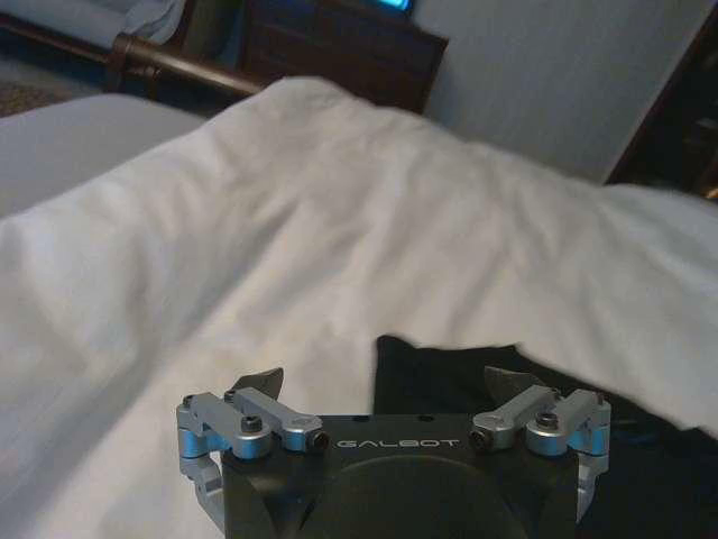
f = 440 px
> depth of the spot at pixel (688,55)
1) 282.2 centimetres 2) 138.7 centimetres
1)
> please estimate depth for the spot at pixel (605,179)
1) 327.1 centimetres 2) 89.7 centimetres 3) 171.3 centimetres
1)
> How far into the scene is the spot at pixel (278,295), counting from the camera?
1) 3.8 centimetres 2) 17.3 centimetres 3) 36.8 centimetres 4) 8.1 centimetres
3)
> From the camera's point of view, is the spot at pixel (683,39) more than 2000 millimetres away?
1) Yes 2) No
1)
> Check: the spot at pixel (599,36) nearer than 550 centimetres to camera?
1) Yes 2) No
1)
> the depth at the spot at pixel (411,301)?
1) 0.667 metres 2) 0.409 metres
2)
